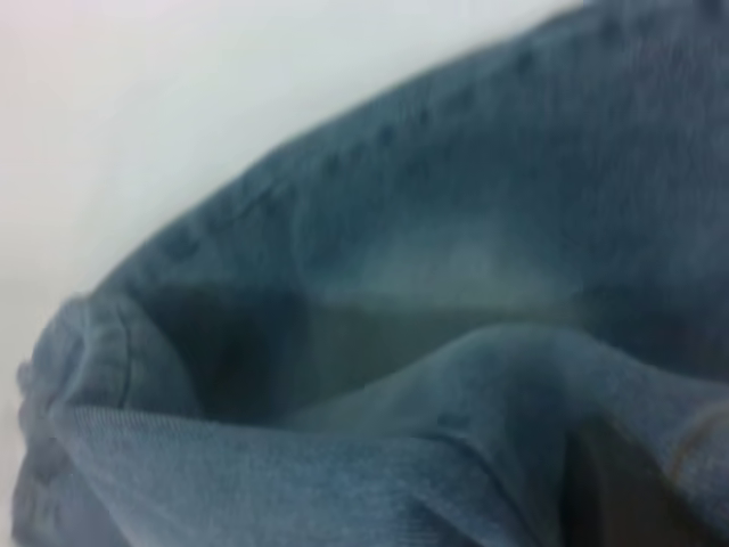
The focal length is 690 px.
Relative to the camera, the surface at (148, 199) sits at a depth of 40 cm.
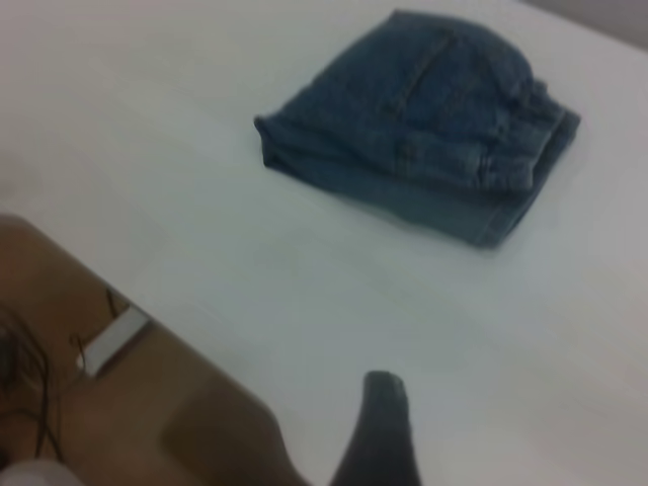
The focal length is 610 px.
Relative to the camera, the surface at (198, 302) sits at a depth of 53 cm.
